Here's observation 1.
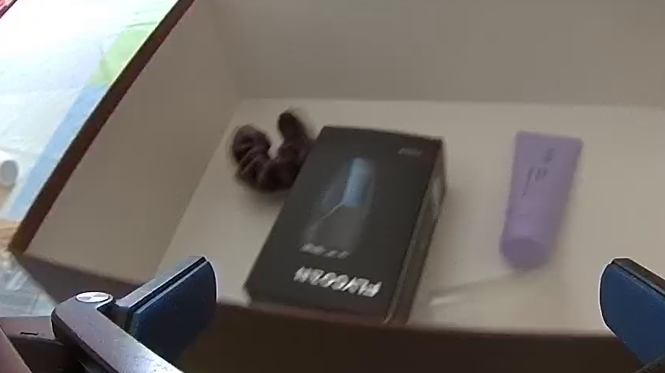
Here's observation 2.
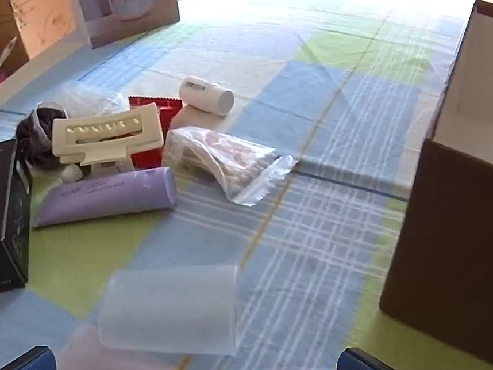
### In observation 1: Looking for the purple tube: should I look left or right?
right

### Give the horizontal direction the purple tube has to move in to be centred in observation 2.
right

